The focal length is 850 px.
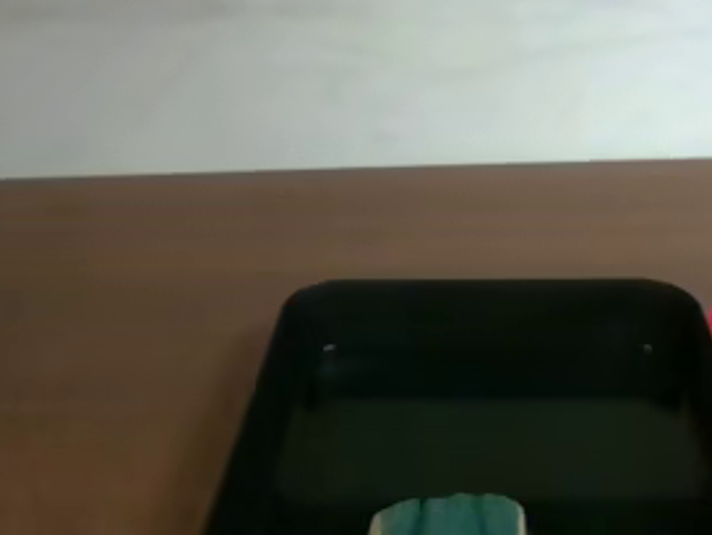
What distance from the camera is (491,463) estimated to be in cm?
34.5

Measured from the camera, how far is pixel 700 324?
34.9 centimetres

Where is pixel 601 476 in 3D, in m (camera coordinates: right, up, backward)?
(0.099, -0.084, -0.332)

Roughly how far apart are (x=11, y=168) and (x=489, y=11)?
0.374m

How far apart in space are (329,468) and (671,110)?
390mm

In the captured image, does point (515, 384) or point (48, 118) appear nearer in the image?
point (515, 384)

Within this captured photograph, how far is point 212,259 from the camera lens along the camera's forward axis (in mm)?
524

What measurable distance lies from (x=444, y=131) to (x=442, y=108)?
0.018 meters

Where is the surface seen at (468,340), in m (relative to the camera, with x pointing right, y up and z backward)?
(0.053, -0.034, -0.396)

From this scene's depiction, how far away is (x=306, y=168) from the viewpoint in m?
0.638

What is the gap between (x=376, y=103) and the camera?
0.609m

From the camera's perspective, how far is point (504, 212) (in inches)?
21.75

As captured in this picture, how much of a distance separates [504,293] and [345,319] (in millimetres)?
76

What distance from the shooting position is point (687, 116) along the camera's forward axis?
1.940 ft

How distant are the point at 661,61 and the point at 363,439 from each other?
36.7 centimetres

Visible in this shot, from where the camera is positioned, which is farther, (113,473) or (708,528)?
(113,473)

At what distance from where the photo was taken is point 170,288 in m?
0.498

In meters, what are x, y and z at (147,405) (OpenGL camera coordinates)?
(-0.096, -0.064, -0.403)

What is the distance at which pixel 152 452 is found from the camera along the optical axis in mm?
373

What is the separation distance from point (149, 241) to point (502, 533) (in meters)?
0.347

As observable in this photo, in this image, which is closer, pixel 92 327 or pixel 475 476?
pixel 475 476

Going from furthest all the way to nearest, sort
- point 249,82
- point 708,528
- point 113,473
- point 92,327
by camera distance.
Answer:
point 249,82
point 92,327
point 113,473
point 708,528

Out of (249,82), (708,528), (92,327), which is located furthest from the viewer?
(249,82)
